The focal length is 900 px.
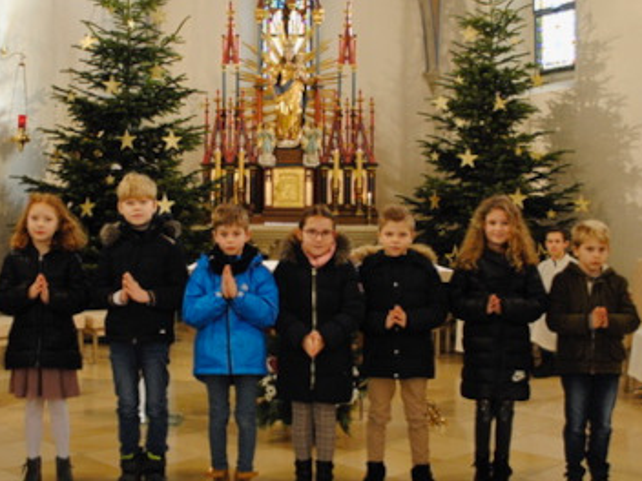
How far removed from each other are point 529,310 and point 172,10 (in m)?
10.8

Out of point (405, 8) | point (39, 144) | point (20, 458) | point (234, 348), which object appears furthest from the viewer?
point (405, 8)

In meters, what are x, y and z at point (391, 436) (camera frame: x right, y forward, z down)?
(0.43, 5.57, 1.21)

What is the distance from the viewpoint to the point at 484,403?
4341 mm

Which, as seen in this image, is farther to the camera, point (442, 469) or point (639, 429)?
point (639, 429)

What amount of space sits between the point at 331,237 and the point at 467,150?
627 centimetres

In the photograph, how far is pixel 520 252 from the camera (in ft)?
14.2

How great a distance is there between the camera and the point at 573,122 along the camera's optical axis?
11024mm

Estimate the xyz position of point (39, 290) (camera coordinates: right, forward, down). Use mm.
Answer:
(-1293, 4020, 231)

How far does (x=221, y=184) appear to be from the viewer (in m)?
11.5

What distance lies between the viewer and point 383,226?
4265 millimetres

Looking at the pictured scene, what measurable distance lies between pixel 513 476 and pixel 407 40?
9.88 metres

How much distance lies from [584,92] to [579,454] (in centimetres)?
726

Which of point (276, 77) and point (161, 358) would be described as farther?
point (276, 77)

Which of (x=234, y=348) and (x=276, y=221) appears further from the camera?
(x=276, y=221)

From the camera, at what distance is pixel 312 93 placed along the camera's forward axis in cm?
1259

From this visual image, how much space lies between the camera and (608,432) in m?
4.43

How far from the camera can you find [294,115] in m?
12.1

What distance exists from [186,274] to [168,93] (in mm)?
5532

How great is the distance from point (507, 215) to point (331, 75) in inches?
354

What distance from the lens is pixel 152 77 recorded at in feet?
31.0

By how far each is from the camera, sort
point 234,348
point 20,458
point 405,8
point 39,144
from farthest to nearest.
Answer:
point 405,8 > point 39,144 > point 20,458 > point 234,348

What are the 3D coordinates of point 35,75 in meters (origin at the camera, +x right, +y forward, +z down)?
(-3.44, 10.57, -2.00)
